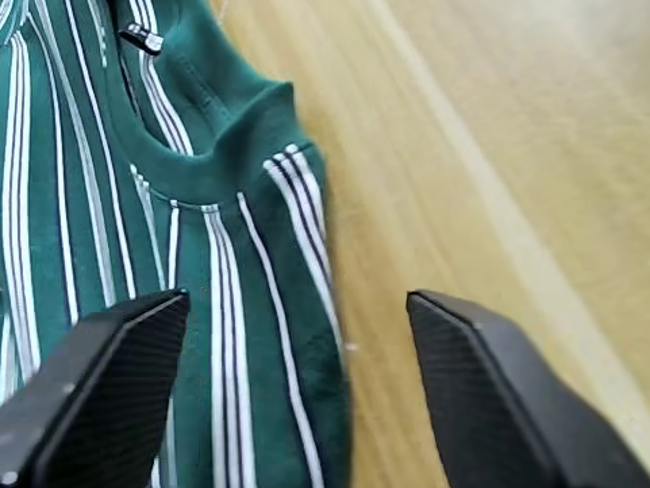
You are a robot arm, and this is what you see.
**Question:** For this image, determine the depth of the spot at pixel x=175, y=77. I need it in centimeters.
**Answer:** 16.8 centimeters

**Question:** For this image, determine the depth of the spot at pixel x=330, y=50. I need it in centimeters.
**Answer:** 15.3 centimeters

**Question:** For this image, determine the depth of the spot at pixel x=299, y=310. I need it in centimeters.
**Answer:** 11.7 centimeters

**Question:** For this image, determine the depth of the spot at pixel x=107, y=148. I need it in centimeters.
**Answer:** 18.1 centimeters

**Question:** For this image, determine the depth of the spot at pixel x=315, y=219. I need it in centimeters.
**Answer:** 12.1 centimeters

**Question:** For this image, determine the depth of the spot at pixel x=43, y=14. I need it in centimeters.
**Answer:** 22.8 centimeters

